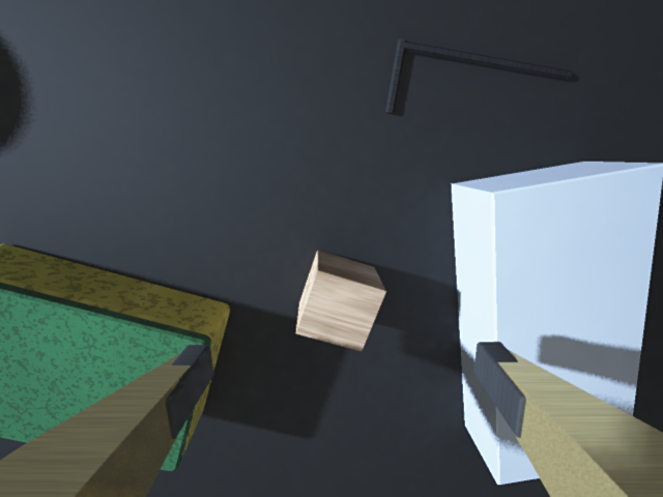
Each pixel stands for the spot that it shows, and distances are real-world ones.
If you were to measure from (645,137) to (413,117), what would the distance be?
0.368 feet

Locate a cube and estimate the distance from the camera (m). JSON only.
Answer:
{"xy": [340, 301], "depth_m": 0.137}

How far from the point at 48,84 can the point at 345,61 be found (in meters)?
0.126

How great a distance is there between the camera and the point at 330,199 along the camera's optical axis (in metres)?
0.155

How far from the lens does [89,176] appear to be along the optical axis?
0.148m

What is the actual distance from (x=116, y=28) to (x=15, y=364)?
0.470 feet

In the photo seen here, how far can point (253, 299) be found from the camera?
0.551 ft

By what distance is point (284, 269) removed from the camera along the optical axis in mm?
164

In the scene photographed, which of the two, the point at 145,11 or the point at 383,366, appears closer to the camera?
the point at 145,11

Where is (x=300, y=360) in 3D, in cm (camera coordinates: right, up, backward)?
(-1.7, -6.2, -17.9)

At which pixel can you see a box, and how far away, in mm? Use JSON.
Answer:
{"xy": [554, 284], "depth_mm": 130}

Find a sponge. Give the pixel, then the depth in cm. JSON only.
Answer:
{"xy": [88, 340], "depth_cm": 13.0}

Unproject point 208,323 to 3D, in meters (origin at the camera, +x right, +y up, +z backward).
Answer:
(-0.055, -0.034, -0.145)

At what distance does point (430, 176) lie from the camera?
154 mm

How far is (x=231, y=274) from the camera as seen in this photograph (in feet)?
0.537

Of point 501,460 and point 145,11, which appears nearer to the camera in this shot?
point 145,11

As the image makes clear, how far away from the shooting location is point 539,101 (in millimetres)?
147

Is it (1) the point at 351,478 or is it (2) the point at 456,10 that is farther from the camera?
(1) the point at 351,478

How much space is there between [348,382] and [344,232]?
88mm

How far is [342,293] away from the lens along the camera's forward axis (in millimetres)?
136
